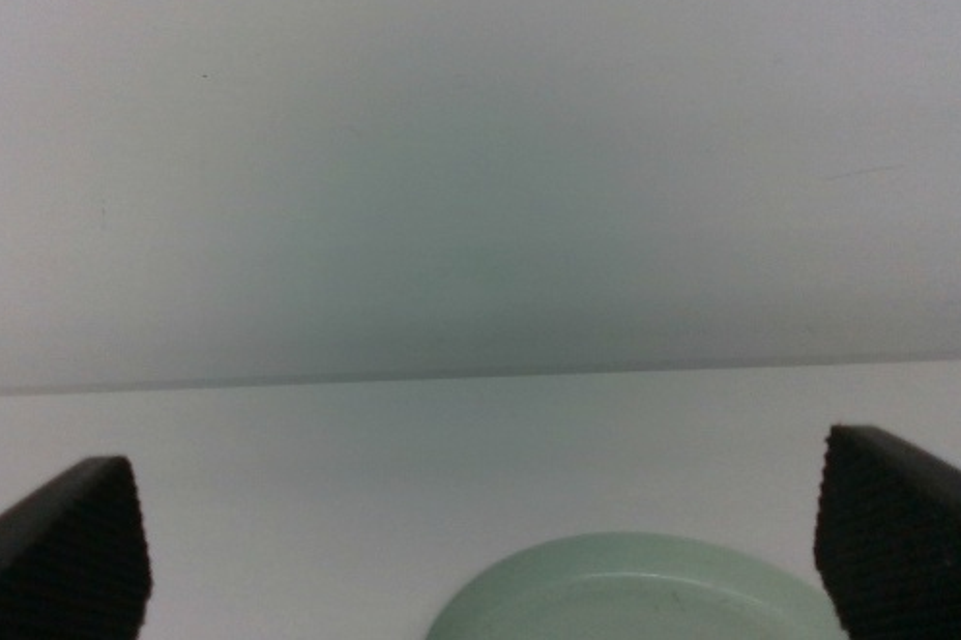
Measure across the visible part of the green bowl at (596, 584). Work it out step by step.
Actual size ≈ 15.6 cm
Edges: (466, 586), (811, 586)
Size in the image = 811 - 466 = 345 px
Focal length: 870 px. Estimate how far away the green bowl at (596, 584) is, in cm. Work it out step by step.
Depth = focal length · actual size / size in the image = 870 · 15.6 / 345 = 39.3 cm
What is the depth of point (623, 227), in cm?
65.1
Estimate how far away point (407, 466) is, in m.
0.513
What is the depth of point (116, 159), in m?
0.618
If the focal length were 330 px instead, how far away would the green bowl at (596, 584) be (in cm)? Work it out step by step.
Depth = focal length · actual size / size in the image = 330 · 15.6 / 345 = 14.9 cm
